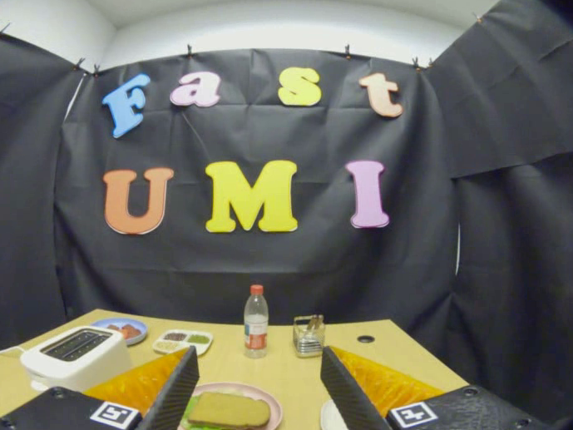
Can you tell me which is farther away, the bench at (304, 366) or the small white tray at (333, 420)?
The bench is more distant.
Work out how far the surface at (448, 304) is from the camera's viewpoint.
The depth is 100.0 cm.
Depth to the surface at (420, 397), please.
I'd say 7.2 cm.
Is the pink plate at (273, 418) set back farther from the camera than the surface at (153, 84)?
No.
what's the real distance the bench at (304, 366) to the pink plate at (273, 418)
I'd say 25.5 cm.
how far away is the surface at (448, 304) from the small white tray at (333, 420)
It comes to 93.3 cm.
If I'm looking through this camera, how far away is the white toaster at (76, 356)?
It's roughly 26.1 cm from the lens.
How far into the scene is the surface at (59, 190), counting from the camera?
Roughly 86.5 cm.
